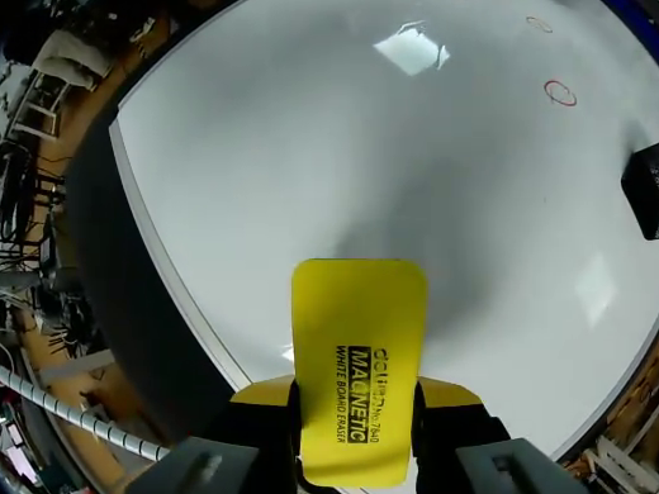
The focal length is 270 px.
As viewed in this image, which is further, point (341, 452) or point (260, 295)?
point (260, 295)

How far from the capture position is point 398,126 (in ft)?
0.53

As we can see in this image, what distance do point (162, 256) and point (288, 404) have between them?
0.17 meters

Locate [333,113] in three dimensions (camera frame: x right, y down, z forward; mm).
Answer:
(1, -92, 168)

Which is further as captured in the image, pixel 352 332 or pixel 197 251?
pixel 197 251

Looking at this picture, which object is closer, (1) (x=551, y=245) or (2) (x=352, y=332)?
(2) (x=352, y=332)

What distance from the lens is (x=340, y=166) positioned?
16.4 centimetres

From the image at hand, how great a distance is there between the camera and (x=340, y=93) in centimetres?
16.9

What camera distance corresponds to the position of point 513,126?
0.15 metres

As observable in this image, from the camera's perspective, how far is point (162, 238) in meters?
0.18

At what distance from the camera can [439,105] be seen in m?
0.16

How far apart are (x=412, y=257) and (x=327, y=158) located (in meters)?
0.08

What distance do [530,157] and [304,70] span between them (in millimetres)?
181

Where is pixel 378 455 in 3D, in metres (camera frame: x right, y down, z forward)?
(0.017, 0.083, 0.081)

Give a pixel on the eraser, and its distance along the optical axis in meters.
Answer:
(359, 336), 0.087 meters

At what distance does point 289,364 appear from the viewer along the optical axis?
0.16 meters

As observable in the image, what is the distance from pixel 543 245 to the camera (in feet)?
0.46

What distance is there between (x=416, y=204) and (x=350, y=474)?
0.489 feet
